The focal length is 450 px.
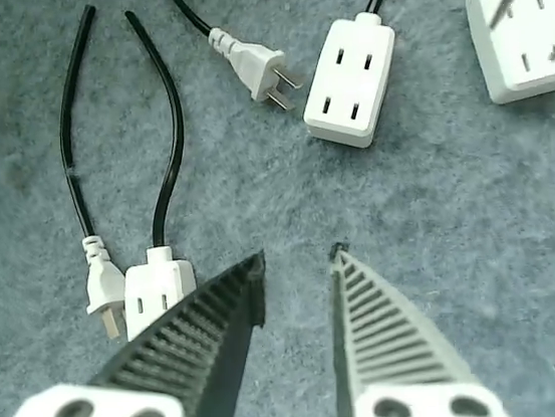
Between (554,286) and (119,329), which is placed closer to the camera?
(554,286)

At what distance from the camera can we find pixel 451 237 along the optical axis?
0.636 feet

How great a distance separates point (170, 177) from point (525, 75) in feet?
0.51

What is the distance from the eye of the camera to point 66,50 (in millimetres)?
245

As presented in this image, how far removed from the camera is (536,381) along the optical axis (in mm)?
184

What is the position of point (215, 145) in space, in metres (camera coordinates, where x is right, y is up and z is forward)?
(-0.031, 0.031, 0.221)

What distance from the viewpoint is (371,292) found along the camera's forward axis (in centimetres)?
11.2

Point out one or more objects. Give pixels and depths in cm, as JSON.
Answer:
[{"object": "white outlet block", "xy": [529, 51], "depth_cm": 17.1}, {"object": "small outlet", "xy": [159, 292], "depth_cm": 20.4}, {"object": "grey carpet", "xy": [439, 208], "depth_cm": 19.5}, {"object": "four-socket block", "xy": [350, 78], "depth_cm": 18.6}, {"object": "small loose plug", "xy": [103, 292], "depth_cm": 21.0}]

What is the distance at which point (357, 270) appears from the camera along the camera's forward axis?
0.405 ft

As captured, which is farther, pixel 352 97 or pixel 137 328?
pixel 137 328

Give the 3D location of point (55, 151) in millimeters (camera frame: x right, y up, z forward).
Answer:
(-119, 31, 243)

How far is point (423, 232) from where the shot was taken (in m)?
0.20

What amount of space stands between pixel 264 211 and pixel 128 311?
0.250ft

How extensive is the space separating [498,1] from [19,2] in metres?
0.25

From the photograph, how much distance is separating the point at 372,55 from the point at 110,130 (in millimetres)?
137

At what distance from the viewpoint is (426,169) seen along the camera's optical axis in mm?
197

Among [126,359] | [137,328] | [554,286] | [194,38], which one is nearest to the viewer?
[126,359]

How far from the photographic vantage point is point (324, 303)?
20.5 cm
